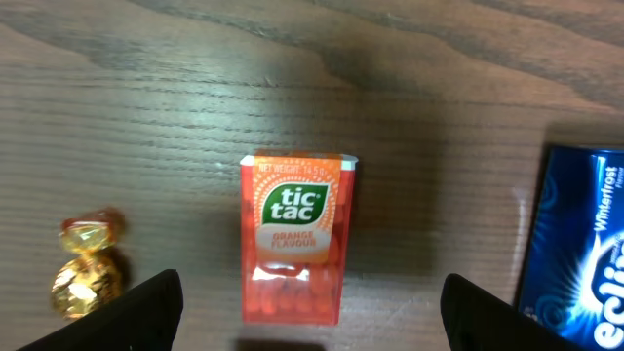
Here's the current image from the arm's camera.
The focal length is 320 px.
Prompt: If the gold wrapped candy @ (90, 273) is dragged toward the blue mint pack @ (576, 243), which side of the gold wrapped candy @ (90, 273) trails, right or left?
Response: Left

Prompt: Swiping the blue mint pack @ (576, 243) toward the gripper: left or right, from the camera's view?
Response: Left

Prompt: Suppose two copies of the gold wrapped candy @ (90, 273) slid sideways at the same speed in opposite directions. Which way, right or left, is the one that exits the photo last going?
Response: Right

